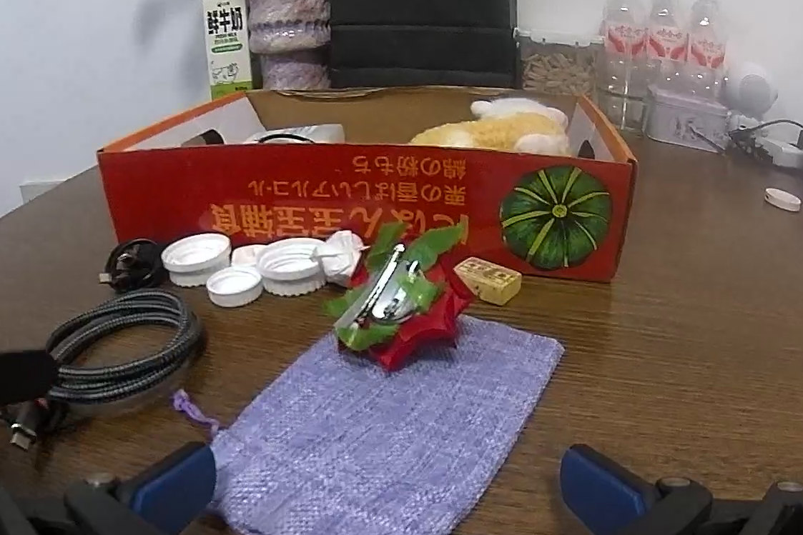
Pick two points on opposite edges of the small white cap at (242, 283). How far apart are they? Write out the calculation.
Real span ≈ 2.9 cm
Edges: (208, 295), (261, 277)
Span in the image = √((261 − 208)² + (295 − 277)²) = 56 px
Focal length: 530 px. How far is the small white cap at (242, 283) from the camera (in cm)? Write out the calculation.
Distance = focal length × real span ÷ span in the image = 530 × 2.9 ÷ 56 = 27.4 cm
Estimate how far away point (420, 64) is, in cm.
65.5
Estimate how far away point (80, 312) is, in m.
0.273
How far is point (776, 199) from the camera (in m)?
0.405
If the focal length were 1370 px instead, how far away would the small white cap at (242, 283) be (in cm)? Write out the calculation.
Distance = focal length × real span ÷ span in the image = 1370 × 2.9 ÷ 56 = 70.9 cm
